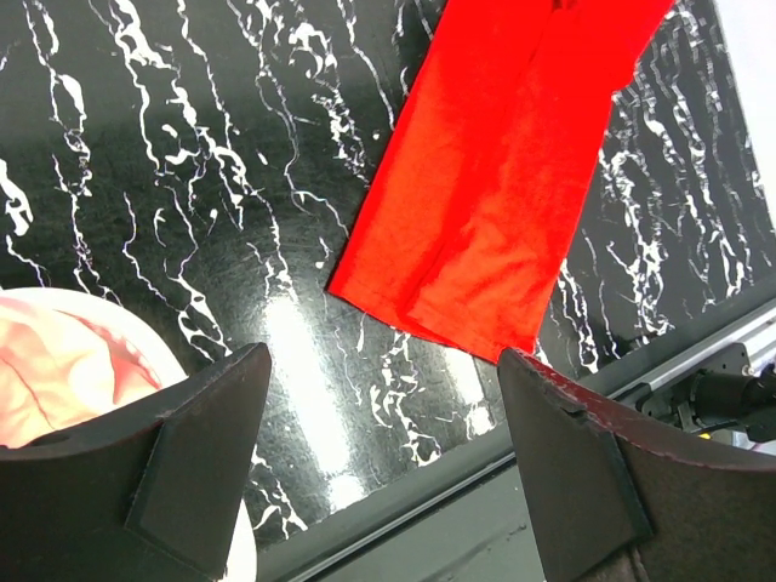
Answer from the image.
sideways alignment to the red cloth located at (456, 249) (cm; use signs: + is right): 6.1
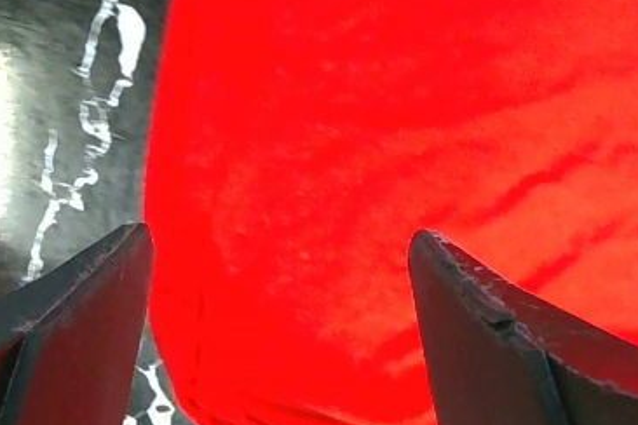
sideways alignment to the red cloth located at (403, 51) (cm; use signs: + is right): 4.9
